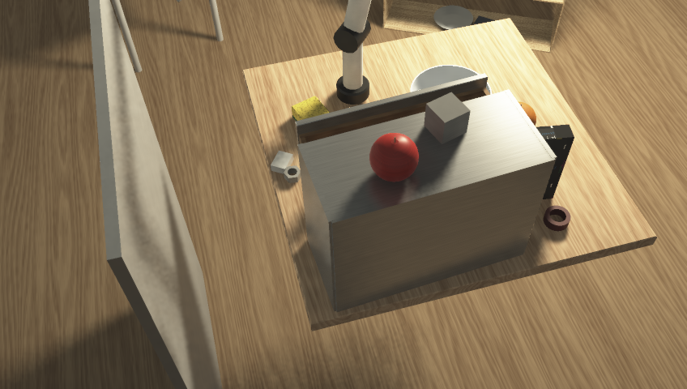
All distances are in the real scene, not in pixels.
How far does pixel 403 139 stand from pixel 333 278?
27.9 cm

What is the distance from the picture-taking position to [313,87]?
5.363 feet

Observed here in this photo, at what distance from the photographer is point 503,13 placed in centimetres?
313.2

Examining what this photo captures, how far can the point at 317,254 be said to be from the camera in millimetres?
1272

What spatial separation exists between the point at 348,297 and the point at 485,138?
36.9cm

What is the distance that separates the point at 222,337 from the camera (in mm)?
2164

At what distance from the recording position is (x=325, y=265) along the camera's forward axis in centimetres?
121.4

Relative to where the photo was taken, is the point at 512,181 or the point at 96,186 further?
the point at 96,186

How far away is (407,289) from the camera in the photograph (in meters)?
1.29

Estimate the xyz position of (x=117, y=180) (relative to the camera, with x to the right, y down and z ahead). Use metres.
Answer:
(-0.341, -0.021, 1.039)

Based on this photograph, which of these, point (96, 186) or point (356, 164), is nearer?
point (356, 164)

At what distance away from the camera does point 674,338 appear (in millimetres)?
2134

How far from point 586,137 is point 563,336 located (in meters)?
0.86

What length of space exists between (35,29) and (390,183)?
2611 millimetres

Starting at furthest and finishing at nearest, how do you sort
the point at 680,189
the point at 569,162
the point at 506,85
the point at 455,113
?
the point at 680,189
the point at 506,85
the point at 569,162
the point at 455,113

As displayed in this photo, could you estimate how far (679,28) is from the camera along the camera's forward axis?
3.04 metres

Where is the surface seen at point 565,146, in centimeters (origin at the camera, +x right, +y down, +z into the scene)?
(41.5, -9.0, 128.9)
